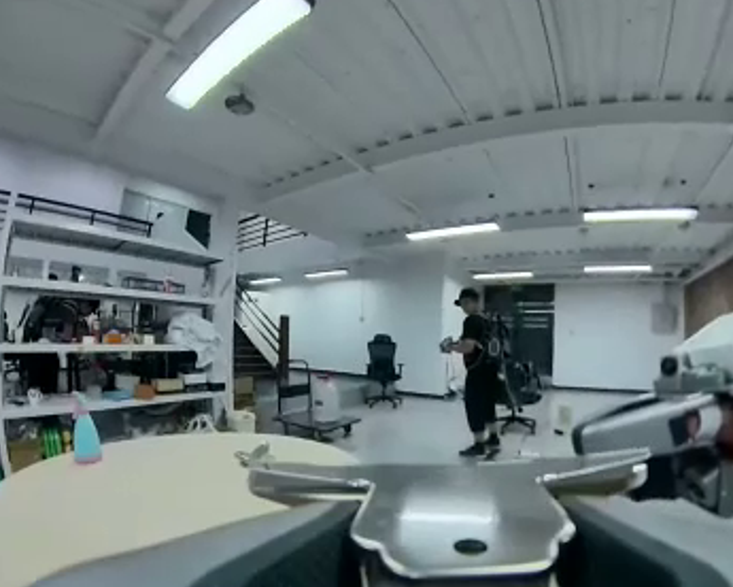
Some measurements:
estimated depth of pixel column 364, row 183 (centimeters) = 361
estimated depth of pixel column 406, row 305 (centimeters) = 534
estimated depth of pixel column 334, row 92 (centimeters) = 228
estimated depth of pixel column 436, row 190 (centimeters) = 362
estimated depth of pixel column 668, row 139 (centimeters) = 185
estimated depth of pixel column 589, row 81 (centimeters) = 167
